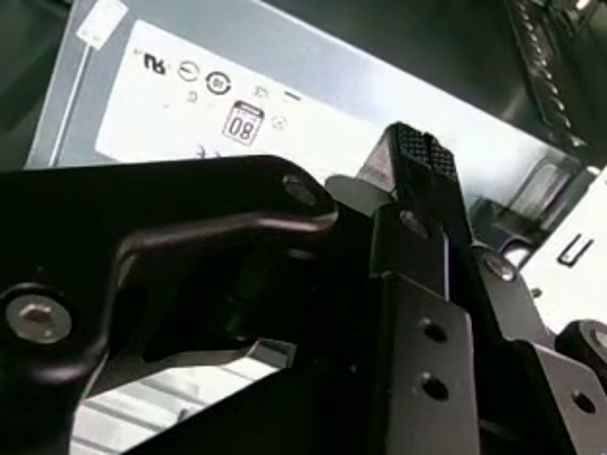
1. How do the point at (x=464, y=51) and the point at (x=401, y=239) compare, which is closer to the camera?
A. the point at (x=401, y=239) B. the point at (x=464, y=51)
A.
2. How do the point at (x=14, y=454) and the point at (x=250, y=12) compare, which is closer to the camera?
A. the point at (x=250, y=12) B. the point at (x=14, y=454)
B.
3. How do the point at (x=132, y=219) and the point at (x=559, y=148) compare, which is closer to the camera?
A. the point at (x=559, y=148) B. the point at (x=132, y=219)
B.
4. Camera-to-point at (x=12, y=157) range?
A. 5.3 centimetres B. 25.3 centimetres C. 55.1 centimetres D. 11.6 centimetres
B.
